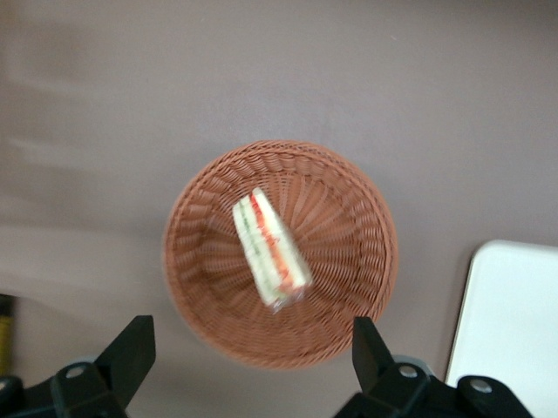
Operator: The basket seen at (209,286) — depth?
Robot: approx. 47 centimetres
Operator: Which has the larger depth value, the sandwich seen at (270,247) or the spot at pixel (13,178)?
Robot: the spot at pixel (13,178)
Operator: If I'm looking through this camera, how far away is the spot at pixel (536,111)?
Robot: approx. 45 centimetres
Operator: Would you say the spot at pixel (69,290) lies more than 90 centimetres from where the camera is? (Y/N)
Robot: N
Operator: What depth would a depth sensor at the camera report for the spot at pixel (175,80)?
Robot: approx. 45 centimetres
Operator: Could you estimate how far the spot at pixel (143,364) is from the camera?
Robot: approx. 14 centimetres
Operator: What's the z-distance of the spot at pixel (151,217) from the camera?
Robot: approx. 47 centimetres
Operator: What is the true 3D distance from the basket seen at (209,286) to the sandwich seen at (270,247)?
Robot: approx. 14 centimetres
